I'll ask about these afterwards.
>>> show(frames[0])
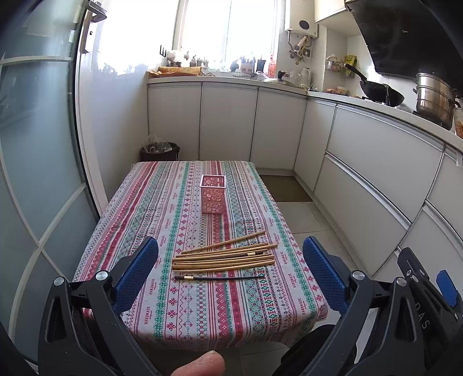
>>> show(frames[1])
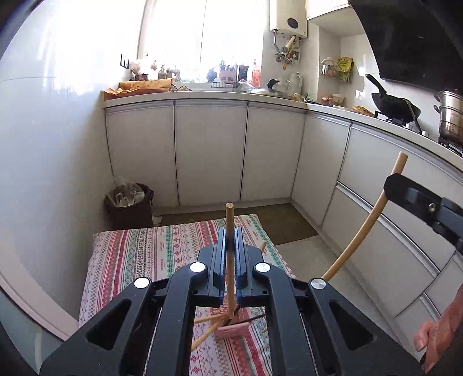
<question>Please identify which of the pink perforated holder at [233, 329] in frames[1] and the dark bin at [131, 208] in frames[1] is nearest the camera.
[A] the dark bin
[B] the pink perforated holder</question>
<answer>[B] the pink perforated holder</answer>
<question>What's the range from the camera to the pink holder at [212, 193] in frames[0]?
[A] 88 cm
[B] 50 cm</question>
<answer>[B] 50 cm</answer>
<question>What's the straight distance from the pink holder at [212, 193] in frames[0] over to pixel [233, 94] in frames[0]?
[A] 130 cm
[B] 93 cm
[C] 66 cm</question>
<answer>[B] 93 cm</answer>
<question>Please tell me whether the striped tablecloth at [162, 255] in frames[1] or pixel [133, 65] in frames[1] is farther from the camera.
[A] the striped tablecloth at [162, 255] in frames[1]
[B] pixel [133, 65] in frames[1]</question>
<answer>[B] pixel [133, 65] in frames[1]</answer>
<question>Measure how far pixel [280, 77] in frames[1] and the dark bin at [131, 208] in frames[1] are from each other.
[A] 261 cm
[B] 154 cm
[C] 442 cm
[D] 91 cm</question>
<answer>[B] 154 cm</answer>
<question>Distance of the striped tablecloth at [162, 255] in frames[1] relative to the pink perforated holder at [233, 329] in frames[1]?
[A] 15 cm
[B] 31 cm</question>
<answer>[B] 31 cm</answer>
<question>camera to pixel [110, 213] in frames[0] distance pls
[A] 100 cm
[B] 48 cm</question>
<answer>[B] 48 cm</answer>
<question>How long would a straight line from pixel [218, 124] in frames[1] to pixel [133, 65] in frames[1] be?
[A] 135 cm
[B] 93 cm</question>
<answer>[B] 93 cm</answer>
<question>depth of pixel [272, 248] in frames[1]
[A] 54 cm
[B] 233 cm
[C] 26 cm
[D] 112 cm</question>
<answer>[A] 54 cm</answer>
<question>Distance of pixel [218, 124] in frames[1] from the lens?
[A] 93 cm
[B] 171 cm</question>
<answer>[A] 93 cm</answer>
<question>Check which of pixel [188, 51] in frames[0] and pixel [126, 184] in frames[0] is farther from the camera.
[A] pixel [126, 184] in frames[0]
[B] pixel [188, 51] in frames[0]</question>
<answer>[B] pixel [188, 51] in frames[0]</answer>
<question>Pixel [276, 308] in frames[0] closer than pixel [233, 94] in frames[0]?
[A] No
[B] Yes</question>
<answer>[B] Yes</answer>
